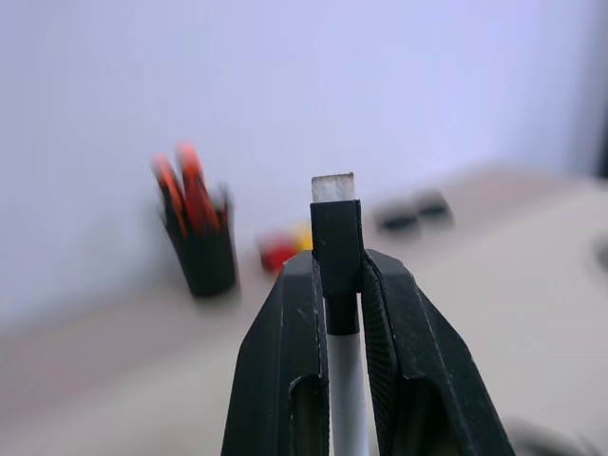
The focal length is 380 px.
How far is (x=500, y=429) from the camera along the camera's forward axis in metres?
0.053

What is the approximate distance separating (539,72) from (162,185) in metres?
0.854

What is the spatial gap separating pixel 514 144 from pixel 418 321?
0.957 metres

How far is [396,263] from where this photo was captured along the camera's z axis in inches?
3.63

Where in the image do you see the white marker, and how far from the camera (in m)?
(344,379), 0.104 m

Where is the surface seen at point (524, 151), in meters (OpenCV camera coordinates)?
(0.531, -0.192, 0.903)

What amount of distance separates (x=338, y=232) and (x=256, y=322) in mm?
38

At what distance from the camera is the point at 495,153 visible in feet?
2.794

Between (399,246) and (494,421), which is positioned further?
(399,246)

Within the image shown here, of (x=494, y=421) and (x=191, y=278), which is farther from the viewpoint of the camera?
(x=191, y=278)

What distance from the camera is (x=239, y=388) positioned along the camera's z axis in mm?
60

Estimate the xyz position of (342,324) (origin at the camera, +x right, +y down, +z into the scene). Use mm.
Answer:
(10, 25, 101)

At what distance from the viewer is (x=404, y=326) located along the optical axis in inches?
2.65

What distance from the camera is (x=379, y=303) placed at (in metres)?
0.076

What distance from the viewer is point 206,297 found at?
47.4cm

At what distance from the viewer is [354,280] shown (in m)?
0.099

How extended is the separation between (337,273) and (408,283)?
2.3cm

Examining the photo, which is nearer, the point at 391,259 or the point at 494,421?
the point at 494,421
